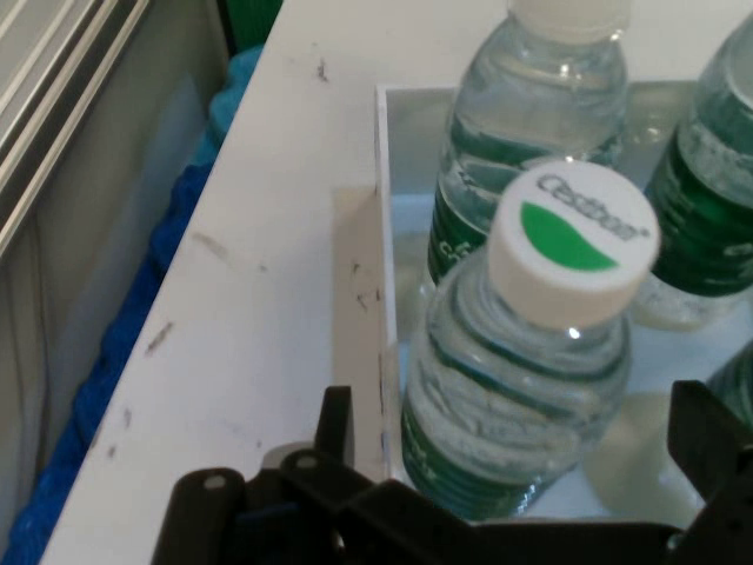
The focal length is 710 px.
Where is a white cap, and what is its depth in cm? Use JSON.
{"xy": [573, 238], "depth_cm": 14.0}
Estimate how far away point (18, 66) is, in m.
0.44
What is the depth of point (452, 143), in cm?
24.5
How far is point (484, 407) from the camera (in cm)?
18.0
